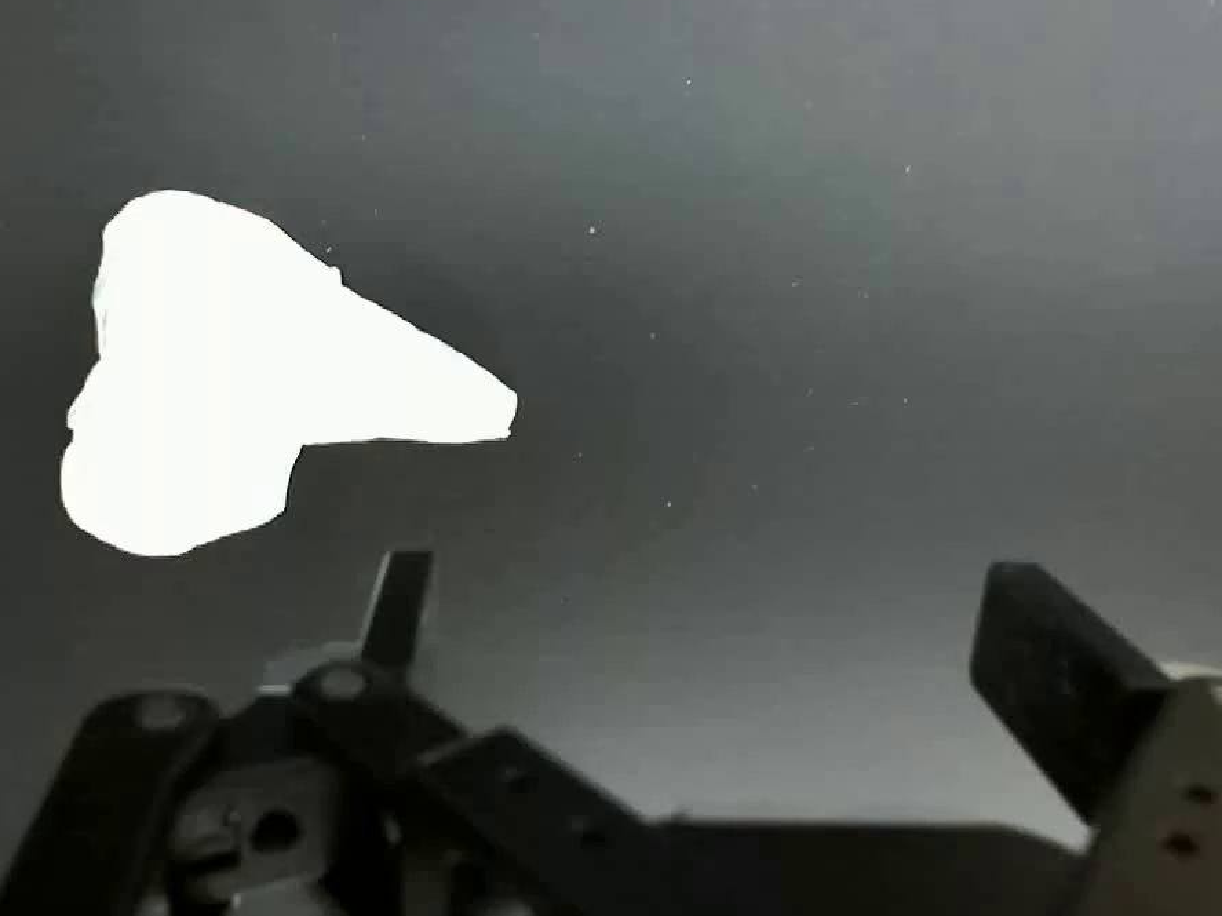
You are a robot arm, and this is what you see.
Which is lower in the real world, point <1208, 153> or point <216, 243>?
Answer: point <1208, 153>
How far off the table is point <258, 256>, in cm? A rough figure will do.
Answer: 2
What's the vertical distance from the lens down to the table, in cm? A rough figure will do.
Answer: 47
